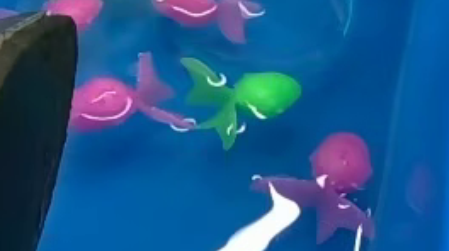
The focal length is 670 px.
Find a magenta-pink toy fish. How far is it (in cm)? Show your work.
Position in the image: (196, 11)
Opposite edges: (156, 11), (260, 15)
Span in pixels = sqrt((260 - 156)^2 + (15 - 11)^2) = 104 px
Actual span: about 3.9 cm
Depth = focal length * actual span / span in pixels = 670 * 3.9 / 104 = 25.1 cm
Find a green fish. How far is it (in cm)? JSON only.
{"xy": [267, 95], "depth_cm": 21.8}
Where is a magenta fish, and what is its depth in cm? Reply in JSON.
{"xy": [339, 160], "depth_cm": 20.9}
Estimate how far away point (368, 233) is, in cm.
19.5
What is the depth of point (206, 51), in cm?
23.7
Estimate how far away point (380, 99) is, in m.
0.231
